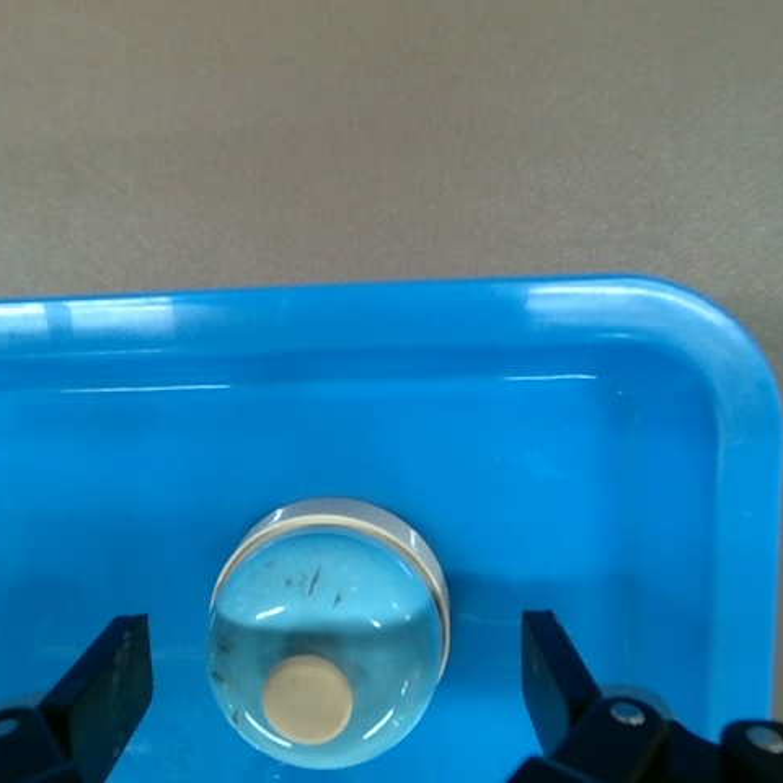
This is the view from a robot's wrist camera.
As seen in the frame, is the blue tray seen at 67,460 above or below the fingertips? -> Above
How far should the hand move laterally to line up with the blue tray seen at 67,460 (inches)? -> Left 3.0 in
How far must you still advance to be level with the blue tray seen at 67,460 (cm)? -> 1.9 cm
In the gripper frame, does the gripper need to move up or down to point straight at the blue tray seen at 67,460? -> Up
